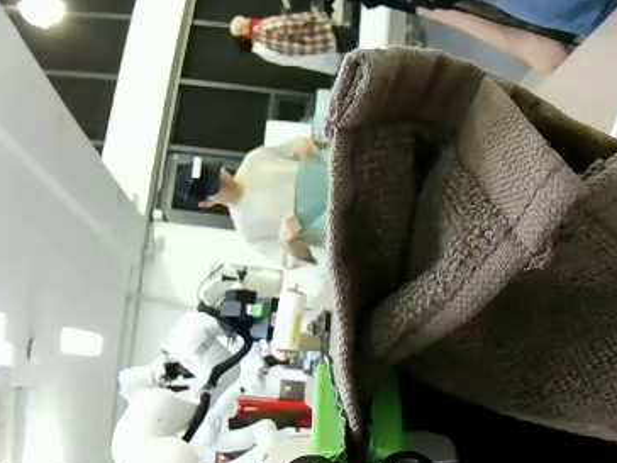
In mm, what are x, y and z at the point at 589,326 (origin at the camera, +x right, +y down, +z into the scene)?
(57, 20, 116)

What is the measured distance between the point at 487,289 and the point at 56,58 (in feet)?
19.228

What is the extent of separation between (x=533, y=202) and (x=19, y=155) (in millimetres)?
3398

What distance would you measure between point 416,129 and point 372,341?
0.041 metres

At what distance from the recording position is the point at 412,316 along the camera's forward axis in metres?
0.113

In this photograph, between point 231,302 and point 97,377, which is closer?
point 231,302

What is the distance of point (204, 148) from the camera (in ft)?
18.719

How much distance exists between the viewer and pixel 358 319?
12.1 cm

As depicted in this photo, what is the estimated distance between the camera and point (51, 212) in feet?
11.615

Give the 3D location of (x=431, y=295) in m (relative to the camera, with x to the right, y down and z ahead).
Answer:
(0.022, 0.012, 0.110)

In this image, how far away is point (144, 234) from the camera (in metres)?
5.551

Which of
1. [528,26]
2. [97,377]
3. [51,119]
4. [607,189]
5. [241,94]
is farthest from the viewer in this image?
[241,94]

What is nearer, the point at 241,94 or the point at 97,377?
the point at 97,377

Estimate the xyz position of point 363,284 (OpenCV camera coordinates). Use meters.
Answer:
(0.011, 0.010, 0.120)

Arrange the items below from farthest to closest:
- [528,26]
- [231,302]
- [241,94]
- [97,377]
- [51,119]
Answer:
[241,94] → [97,377] → [51,119] → [231,302] → [528,26]

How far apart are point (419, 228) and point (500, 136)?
2.4 centimetres

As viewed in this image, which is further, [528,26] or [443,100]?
[528,26]

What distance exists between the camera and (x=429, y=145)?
11.5 cm

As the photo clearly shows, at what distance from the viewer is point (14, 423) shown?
304.0cm

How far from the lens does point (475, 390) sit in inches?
4.99

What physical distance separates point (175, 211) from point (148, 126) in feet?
2.709

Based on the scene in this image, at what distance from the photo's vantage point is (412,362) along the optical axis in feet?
0.422

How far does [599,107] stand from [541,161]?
53.1cm
